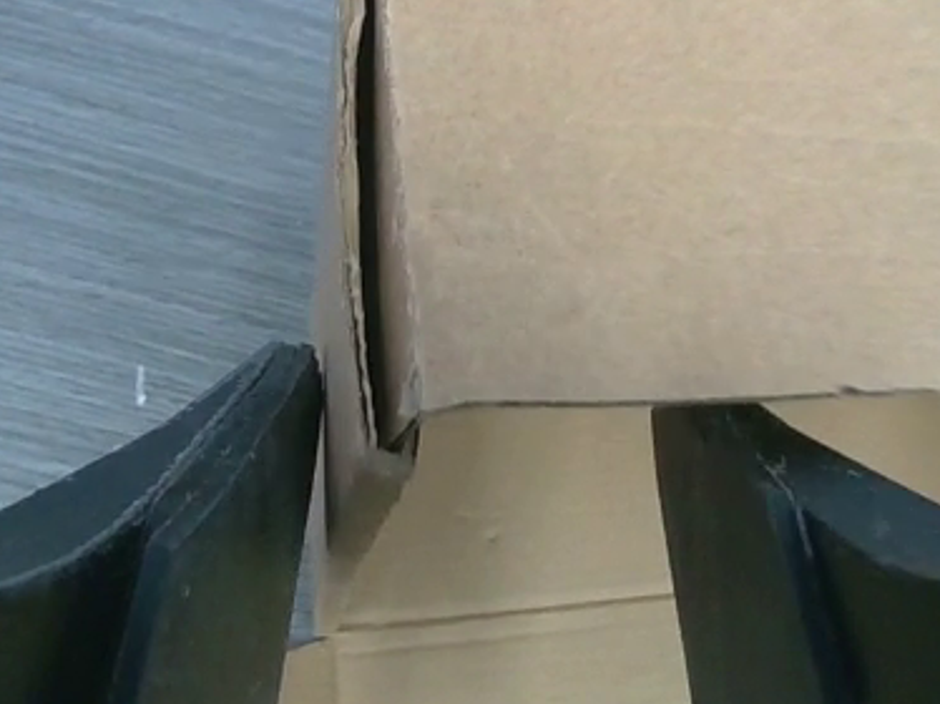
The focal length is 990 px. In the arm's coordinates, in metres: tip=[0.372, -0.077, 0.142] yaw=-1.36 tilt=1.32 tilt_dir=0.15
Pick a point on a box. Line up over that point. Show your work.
Box: pixel (586, 225)
Where the gripper would land: (485, 375)
Gap right in the picture ≈ 0.003 m
Gap up in the picture ≈ 0.003 m
Picture right, in the arm's axes = (cos(yaw), sin(yaw)) = (cos(-1.36), sin(-1.36)) = (0.209, -0.978)
Picture up, in the arm's axes = (-sin(yaw), cos(yaw)) = (0.978, 0.209)
Move = gap right · picture right + gap up · picture up = 0.003 · (0.209, -0.978) + 0.003 · (0.978, 0.209) = (0.004, -0.002) m
Target = tip + move = (0.372, -0.077) + (0.004, -0.002) = (0.376, -0.079) m
Length of the move = √(0.004² + (-0.002)²) = 0.004 m
Lined up to begin with (within 0.02 m)? 0.004 < 0.02, so yes
